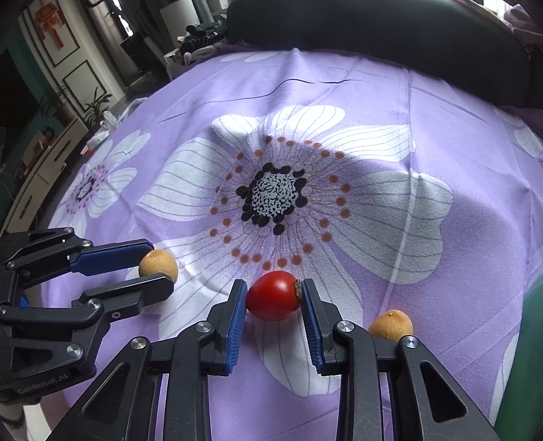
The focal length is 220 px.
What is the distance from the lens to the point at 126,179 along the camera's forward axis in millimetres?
225

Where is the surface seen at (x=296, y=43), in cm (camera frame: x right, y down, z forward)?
(5.5, -39.7, 37.6)

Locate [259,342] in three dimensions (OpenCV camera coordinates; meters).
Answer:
(-0.007, 0.072, 0.116)

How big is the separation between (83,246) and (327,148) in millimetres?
176

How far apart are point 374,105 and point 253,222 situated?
18.2cm

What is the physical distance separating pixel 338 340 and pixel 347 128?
0.523ft

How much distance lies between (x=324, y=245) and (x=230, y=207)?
0.241 feet

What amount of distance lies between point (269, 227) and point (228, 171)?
0.195ft

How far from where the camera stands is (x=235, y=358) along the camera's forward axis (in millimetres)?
73

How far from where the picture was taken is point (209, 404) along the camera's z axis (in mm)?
94

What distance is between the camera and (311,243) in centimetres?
13.6

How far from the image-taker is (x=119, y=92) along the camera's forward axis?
1564mm

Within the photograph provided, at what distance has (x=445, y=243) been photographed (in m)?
0.103

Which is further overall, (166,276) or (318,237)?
(318,237)

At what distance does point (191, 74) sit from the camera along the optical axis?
386 mm

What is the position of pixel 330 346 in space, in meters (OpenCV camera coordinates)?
(0.021, 0.046, 0.069)

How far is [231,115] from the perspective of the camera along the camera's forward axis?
0.210 meters

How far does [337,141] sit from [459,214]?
10.1cm

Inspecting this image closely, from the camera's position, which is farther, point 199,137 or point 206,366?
point 199,137

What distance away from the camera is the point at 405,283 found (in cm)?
10.8

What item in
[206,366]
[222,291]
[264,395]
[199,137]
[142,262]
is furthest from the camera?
[199,137]

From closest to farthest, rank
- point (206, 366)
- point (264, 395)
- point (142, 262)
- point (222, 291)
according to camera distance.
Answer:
point (206, 366)
point (264, 395)
point (142, 262)
point (222, 291)
